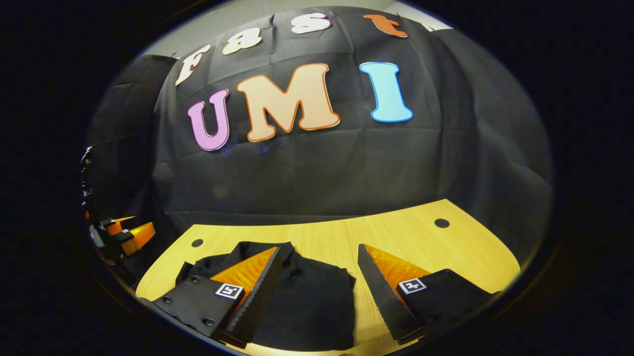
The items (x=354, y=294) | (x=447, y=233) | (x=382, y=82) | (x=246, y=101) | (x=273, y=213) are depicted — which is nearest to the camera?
(x=354, y=294)

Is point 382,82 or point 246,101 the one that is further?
point 246,101

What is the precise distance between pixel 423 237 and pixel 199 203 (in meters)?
1.022

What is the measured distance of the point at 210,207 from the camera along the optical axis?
29.36 inches

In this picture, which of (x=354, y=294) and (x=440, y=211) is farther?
(x=440, y=211)

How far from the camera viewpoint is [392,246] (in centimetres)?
37.5

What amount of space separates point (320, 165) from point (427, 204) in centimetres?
45.8

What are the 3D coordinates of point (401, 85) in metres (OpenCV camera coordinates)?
(0.332, -0.464, 0.421)

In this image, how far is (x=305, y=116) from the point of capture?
1.769 ft

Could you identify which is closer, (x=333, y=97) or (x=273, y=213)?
(x=333, y=97)

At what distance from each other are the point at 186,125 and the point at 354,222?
94.0cm

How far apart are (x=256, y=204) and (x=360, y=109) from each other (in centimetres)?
61.8

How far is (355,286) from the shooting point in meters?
0.289

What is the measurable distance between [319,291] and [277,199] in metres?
0.482

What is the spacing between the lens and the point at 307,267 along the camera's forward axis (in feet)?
1.142

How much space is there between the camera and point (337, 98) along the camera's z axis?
19.42 inches

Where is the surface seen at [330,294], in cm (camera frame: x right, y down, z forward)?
(3.2, 22.8, 26.4)

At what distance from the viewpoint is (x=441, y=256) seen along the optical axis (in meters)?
0.282

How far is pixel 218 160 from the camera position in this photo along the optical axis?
639mm

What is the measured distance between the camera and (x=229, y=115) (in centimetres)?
55.3

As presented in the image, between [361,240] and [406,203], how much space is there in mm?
310

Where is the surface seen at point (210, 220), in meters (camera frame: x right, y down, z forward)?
(-0.585, 0.171, 0.777)

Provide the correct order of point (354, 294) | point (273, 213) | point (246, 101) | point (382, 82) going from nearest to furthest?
point (354, 294) → point (382, 82) → point (246, 101) → point (273, 213)
